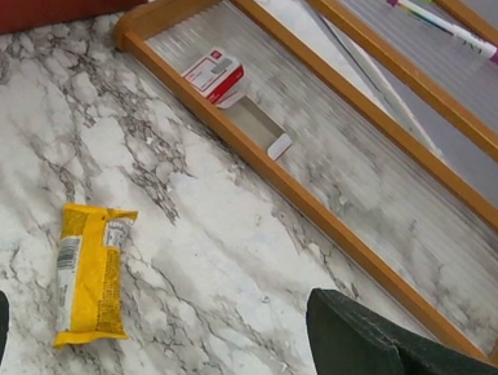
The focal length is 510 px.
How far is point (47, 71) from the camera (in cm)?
49.1
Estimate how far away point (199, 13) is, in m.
0.59
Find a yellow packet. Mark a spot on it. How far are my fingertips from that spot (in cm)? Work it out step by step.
Where the fingertips would meet: pixel (157, 299), depth: about 14.9 cm
Yellow packet: pixel (93, 233), depth: about 39.4 cm
Forward = object depth - fingertip depth = 39.4 - 14.9 = 24.5 cm
Right of the fingertips: about -6.1 cm
Down from the fingertips: about -2.1 cm
Total distance = sqrt(forward^2 + right^2 + down^2) = sqrt(24.5^2 + (-6.1)^2 + (-2.1)^2) = 25.3 cm
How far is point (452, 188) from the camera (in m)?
0.55
